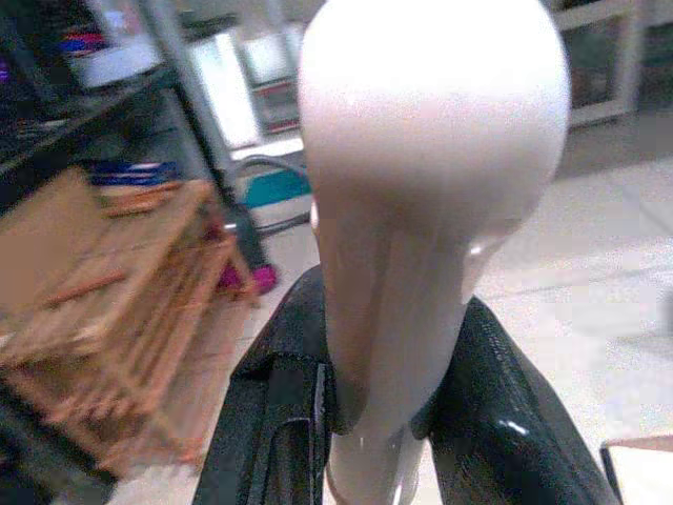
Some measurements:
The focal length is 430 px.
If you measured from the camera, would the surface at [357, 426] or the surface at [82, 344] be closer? surface at [357, 426]
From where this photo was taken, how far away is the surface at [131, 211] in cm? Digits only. 100.8
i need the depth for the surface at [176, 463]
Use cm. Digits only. 94.6
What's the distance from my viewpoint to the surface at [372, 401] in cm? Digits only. 6.7
